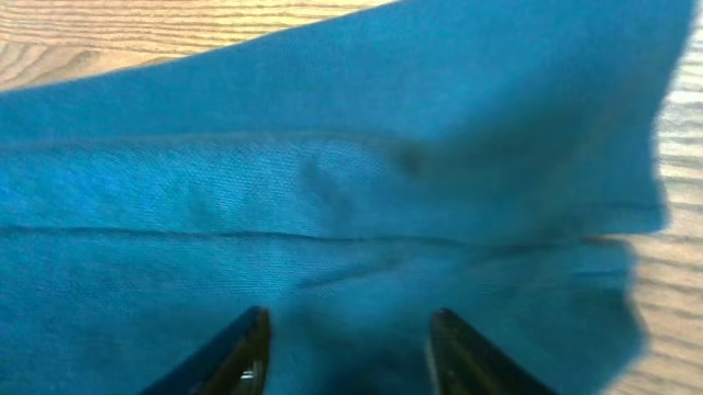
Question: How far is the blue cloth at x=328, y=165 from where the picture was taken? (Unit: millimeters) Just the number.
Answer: 165

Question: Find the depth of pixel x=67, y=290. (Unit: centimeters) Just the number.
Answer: 19.7

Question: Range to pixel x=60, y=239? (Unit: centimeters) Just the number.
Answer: 20.3

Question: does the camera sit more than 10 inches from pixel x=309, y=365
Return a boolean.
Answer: False

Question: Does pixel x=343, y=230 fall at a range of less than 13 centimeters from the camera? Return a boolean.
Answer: False

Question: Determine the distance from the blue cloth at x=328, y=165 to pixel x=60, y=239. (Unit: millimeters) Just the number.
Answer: 166

